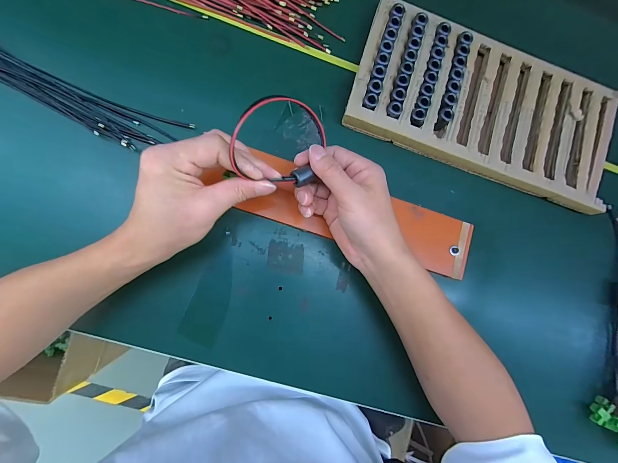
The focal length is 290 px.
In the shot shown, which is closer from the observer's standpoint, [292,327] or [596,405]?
[292,327]

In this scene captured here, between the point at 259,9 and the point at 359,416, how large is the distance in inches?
21.81

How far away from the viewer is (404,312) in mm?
293

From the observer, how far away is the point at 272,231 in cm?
33.8

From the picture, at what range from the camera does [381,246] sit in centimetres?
26.6

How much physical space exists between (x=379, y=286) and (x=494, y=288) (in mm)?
282

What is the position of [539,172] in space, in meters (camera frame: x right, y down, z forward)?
(0.293, -0.076, 0.374)

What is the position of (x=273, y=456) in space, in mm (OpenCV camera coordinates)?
(-34, 212, 274)

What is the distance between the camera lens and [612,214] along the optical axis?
1.355 ft

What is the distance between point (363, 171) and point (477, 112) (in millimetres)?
205

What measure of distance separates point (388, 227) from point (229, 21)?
1.042ft

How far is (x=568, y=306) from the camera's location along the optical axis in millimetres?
410

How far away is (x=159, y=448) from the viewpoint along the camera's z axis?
24.5 cm

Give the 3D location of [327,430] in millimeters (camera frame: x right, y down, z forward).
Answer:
(21, 234, 345)

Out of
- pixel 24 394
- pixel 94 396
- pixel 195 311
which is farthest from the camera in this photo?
pixel 94 396

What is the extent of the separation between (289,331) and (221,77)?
31.3 cm

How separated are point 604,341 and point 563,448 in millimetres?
153

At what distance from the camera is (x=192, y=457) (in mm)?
243

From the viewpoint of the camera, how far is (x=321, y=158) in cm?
28.0

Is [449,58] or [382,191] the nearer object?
[382,191]

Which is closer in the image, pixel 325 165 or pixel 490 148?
pixel 325 165

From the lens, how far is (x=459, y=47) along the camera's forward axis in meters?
0.36

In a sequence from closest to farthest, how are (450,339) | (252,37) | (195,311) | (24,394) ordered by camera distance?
(450,339), (195,311), (252,37), (24,394)
